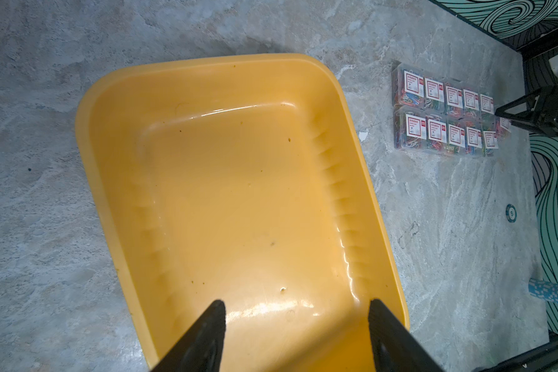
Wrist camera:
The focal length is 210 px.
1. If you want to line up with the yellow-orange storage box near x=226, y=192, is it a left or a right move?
left
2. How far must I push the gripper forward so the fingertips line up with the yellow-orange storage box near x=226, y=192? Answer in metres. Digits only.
0.164
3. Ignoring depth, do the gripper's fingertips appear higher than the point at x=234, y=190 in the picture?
no
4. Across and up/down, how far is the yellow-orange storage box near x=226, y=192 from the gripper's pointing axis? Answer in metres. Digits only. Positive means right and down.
(-0.085, 0.032)
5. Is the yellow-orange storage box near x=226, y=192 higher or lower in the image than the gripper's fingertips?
higher
